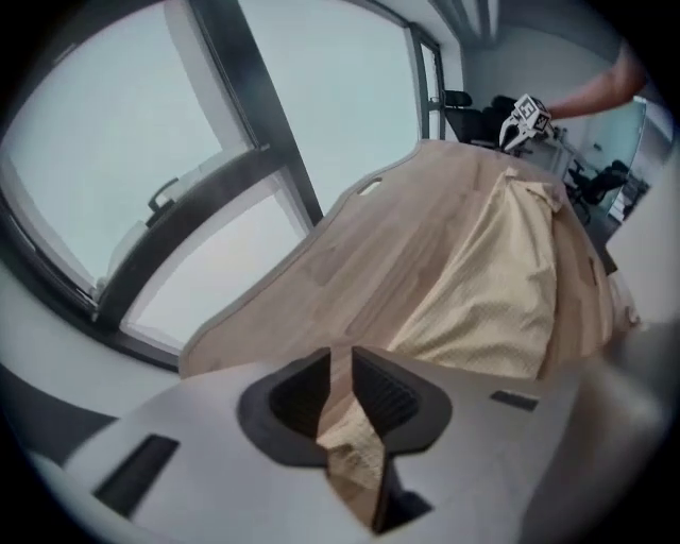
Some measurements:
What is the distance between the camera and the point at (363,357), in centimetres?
The point at (363,357) sits about 9.3 cm away.
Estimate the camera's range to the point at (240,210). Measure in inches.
Maybe 20.4 in.
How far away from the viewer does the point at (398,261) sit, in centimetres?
I'd say 27.3 cm.
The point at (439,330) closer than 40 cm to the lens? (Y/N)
Y
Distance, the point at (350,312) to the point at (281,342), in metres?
Around 0.118 m, point to point.
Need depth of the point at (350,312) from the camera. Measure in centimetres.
Roughly 23.7 cm from the viewpoint.
